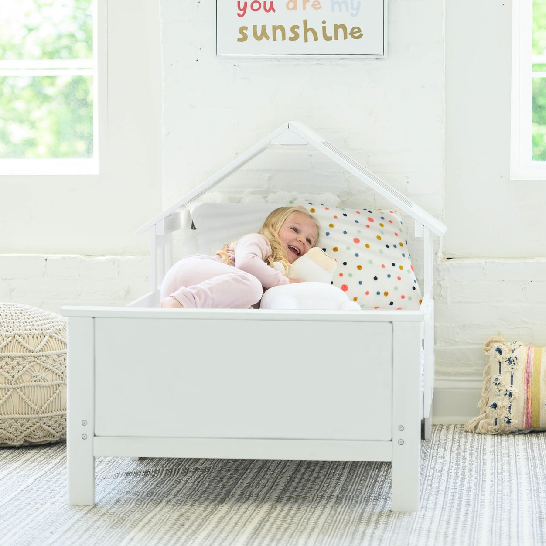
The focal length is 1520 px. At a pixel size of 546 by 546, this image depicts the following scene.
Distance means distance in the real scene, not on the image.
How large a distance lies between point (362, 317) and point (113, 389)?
0.61 m

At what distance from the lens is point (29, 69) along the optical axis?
6084mm

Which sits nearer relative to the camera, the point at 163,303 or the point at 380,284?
the point at 163,303

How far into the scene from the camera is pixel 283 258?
468 centimetres

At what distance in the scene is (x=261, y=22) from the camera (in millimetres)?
5355

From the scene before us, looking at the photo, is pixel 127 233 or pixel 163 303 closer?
pixel 163 303

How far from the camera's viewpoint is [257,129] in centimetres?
550

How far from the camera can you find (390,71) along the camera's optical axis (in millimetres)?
5379

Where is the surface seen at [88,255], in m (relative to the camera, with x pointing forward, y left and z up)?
(5.91, 0.72, 0.07)

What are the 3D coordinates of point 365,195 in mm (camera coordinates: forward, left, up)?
(5501, -335, 280)

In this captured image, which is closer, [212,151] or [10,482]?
[10,482]

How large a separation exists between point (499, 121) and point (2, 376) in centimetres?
209

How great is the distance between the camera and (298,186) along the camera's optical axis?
5516 mm

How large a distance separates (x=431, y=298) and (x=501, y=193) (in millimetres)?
839

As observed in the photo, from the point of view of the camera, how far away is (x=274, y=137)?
471 cm

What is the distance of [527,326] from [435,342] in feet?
1.09

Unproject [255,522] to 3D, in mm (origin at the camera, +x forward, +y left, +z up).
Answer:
(3418, 40, -559)

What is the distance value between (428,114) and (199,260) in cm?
138

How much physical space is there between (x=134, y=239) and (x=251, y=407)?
2508mm

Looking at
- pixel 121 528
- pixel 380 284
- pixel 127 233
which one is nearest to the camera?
pixel 121 528

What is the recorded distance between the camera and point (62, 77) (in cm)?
607

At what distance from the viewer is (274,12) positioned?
5.33 meters

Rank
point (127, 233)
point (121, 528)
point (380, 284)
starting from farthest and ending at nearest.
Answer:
point (127, 233)
point (380, 284)
point (121, 528)
